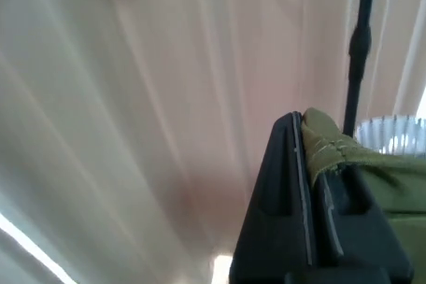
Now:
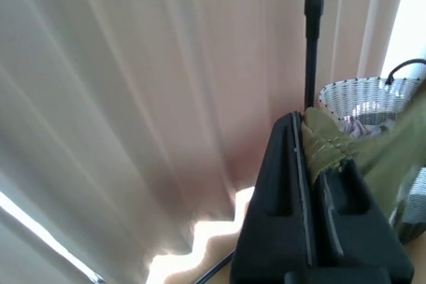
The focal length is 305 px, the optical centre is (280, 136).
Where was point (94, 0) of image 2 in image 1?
[131, 33]
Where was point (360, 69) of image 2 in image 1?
[397, 104]
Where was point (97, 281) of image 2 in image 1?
out of view
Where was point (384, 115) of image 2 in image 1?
[424, 156]
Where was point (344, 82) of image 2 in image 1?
[382, 120]
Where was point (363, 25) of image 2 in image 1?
[404, 60]
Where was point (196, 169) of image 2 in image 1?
[220, 204]
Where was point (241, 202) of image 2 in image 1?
hidden
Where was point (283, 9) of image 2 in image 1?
[322, 44]
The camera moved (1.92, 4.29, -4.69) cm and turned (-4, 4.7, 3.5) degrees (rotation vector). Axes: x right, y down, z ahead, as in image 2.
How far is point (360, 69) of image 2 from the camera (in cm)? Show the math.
Match in image 1: (397, 104)
Lens distortion: small
With the camera's turn undone = (397, 104) rotated by (4, -4.7, -3.5) degrees = (367, 77)
Shift in y = 77 − 69 = 8 px, too small to triangulate
Estimated depth ≈ 131.4 cm
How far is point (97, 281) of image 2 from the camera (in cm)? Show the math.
Match in image 1: out of view, so can't triangulate
Estimated depth ≈ 76.2 cm
